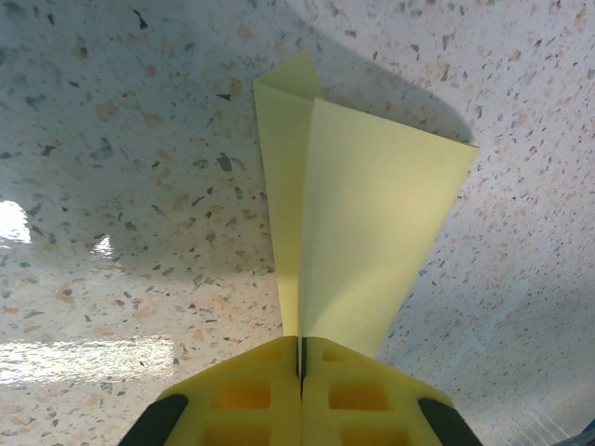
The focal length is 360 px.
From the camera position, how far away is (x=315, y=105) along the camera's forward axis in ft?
0.30

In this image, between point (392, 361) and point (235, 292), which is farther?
point (392, 361)

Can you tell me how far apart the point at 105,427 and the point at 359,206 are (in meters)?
0.11

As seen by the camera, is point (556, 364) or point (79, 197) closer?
point (79, 197)

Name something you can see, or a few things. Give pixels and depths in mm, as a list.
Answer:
- folded pale-yellow paper (372, 223): 120 mm

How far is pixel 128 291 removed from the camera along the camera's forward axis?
97mm

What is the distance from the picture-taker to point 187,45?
0.245 ft

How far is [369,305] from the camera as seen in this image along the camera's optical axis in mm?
141

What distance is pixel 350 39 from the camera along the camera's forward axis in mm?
88

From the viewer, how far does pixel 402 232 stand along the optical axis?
0.13 meters

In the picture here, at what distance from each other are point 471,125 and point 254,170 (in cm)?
7.6

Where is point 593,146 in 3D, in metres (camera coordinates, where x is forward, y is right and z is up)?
(0.155, 0.128, 0.033)

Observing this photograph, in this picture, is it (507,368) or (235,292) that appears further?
(507,368)

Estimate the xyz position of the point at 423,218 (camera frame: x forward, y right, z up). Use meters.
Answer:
(0.129, 0.045, 0.001)

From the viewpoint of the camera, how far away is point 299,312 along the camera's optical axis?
127 millimetres

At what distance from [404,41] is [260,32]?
0.04 meters

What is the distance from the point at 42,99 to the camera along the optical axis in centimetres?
6.9

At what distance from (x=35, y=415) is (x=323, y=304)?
0.306ft
